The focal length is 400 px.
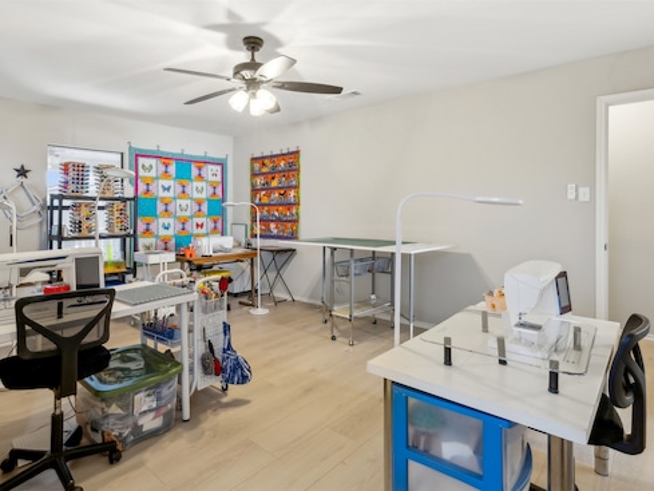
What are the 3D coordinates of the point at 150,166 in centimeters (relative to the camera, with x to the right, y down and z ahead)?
(-223, -99, 481)

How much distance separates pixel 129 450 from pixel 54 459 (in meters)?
0.37

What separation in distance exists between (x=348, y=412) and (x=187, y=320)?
3.64ft

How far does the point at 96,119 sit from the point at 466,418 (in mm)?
4768

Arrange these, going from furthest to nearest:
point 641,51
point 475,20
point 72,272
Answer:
1. point 641,51
2. point 475,20
3. point 72,272

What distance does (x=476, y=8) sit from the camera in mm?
2394

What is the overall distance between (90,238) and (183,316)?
9.02ft

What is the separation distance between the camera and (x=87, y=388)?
195cm

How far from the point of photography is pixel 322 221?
4.95m

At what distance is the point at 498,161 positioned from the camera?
371 cm

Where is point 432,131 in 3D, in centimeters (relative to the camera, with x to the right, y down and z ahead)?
(102, -112, 404)

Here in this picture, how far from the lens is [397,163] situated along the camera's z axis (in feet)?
14.0

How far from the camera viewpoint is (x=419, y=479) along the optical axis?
1291 mm

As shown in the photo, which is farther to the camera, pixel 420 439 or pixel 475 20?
pixel 475 20

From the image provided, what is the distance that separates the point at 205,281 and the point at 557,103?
3126 millimetres

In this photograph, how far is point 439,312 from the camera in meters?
4.11

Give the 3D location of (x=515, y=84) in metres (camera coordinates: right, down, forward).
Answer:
(1.61, -1.38, 3.60)

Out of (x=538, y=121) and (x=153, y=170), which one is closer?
(x=538, y=121)

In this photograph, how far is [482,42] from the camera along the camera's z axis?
2.87m

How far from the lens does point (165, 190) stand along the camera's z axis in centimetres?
496

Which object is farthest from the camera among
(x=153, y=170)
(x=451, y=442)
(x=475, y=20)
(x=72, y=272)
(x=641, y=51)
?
(x=153, y=170)

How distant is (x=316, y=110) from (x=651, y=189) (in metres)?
3.24

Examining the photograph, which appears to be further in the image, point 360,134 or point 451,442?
point 360,134
